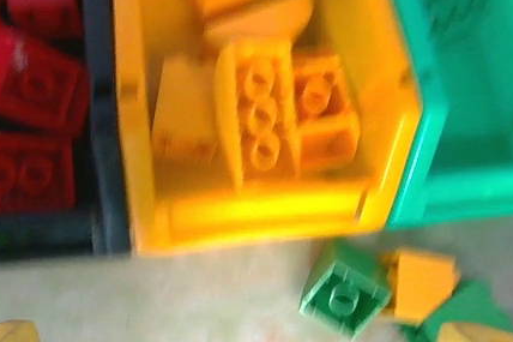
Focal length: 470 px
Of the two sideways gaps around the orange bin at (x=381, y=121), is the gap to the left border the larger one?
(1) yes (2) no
1
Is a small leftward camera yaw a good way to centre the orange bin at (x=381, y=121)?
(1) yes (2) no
2
